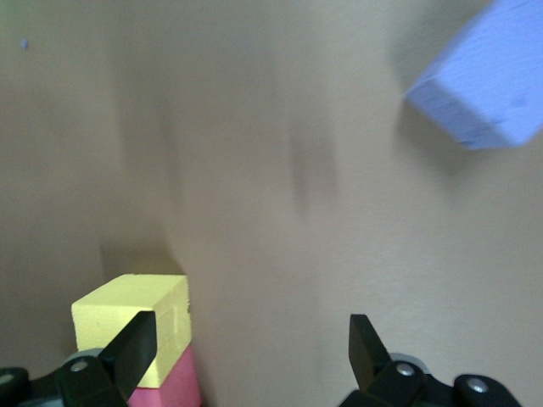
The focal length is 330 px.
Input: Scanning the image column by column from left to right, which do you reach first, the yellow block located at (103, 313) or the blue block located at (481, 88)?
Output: the yellow block
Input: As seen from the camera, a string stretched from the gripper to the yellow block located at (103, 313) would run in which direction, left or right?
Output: left
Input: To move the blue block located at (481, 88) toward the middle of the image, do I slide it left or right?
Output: left
